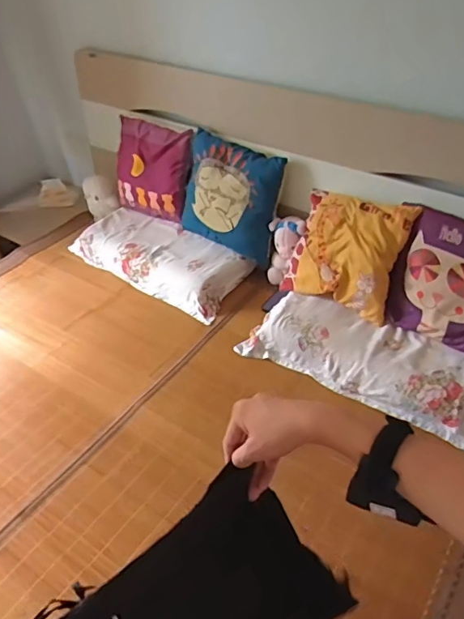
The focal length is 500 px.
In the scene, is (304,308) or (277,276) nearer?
(304,308)

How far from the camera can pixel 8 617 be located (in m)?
0.944

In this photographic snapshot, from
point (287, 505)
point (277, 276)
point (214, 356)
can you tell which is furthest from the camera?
point (277, 276)

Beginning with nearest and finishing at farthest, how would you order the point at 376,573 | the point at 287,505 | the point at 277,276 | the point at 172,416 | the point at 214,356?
the point at 376,573 → the point at 287,505 → the point at 172,416 → the point at 214,356 → the point at 277,276

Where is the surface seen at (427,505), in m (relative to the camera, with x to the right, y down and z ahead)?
(0.158, 0.159, 0.391)

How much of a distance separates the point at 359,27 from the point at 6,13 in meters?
1.346

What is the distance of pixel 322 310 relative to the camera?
145.0 cm

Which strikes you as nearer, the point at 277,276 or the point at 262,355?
the point at 262,355

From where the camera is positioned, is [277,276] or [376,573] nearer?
[376,573]

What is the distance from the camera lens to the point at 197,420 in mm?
1264

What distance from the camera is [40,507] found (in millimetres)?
1108

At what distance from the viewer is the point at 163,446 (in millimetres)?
1218

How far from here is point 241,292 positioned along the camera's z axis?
1668 mm

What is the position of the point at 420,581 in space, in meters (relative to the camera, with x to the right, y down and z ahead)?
(0.359, 0.517, 0.914)

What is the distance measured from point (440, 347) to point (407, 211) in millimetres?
380

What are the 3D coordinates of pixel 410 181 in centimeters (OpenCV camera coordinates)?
(51.7, -36.9, 142.7)

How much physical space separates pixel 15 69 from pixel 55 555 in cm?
186.8

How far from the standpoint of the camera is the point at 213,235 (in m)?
1.691

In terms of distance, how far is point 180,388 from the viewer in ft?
4.400

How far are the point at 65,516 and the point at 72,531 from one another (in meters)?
0.042

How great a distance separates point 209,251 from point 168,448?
70.7 centimetres

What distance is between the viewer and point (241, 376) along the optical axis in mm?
1357

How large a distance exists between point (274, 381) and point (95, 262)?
2.670 feet
